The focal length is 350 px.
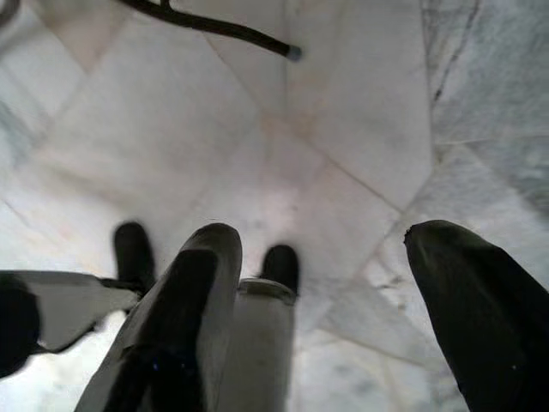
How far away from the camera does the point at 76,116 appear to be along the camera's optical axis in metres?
0.686

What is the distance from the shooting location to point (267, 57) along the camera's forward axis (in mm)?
651

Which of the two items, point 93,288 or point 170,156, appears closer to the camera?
point 93,288

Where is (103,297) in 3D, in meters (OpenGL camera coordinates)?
(-0.252, -0.139, -0.504)

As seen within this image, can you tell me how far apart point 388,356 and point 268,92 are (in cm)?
53.8

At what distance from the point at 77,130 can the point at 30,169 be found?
128mm

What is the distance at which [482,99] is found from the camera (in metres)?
0.625

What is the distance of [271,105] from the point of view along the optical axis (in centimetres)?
65.2

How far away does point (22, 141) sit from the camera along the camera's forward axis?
2.289ft

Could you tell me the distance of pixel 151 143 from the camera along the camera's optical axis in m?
0.672

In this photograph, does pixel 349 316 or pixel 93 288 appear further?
pixel 349 316

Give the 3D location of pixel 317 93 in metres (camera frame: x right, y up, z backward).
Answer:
(0.076, 0.199, -0.645)

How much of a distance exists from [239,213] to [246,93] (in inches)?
8.86

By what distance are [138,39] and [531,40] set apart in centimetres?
72.4

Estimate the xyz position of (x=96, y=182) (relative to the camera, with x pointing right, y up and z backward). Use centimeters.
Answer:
(-35.5, 3.8, -68.3)

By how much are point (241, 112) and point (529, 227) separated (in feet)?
1.848

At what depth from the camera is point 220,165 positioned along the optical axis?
26.03 inches

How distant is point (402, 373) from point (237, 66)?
0.649 meters

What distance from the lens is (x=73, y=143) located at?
2.254 feet

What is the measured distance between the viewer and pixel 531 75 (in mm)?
620
